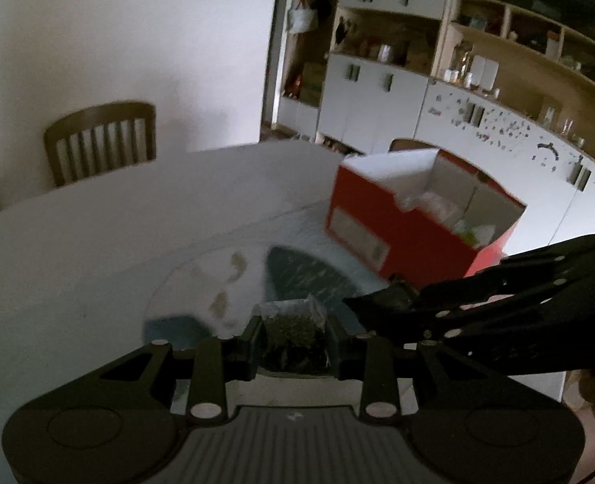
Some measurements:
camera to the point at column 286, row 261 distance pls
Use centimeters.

about 37.1 centimeters

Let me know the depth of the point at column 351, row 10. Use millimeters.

about 2006 millimeters

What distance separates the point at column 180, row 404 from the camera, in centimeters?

about 20.8 centimeters

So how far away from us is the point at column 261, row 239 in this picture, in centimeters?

about 40.0 centimeters

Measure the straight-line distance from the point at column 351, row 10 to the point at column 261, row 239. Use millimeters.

about 2638 millimeters

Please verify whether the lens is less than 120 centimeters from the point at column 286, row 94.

nope

